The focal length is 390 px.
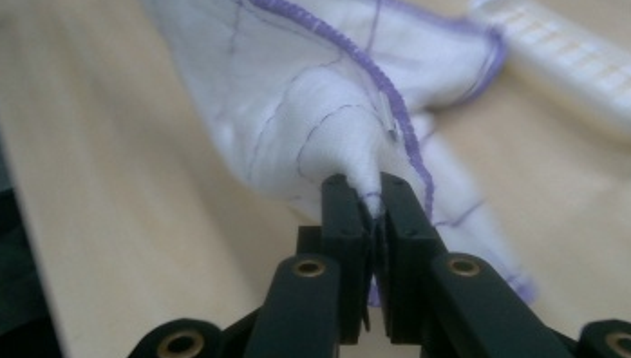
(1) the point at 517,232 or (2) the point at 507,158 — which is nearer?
(1) the point at 517,232

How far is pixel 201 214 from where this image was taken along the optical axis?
22.2cm

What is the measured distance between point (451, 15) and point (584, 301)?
256mm

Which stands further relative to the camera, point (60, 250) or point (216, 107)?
point (60, 250)

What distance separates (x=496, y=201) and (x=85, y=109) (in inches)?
10.79

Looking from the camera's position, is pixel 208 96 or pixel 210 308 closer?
pixel 208 96

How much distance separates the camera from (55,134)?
259mm

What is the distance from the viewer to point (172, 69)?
298 millimetres

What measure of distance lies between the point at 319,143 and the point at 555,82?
0.771 feet

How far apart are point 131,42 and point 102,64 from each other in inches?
1.22

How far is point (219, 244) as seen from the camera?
0.211m

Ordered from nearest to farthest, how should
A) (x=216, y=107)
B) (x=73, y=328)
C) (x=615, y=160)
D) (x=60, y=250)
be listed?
(x=216, y=107)
(x=73, y=328)
(x=60, y=250)
(x=615, y=160)

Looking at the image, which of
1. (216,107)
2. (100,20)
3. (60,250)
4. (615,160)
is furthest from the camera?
(100,20)

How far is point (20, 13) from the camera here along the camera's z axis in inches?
13.41

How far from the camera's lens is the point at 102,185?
234 mm

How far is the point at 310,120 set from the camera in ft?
0.401

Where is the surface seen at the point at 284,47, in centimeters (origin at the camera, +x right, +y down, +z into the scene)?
(-1.2, -5.0, 14.9)

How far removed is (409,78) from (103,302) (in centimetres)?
21.0

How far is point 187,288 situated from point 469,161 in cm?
17.9

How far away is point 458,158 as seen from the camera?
0.804ft

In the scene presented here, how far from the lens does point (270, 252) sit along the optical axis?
8.21 inches

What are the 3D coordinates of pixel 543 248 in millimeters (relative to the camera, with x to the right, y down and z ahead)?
(123, 38, 208)

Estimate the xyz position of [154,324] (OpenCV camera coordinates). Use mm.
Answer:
(-76, 69, 187)
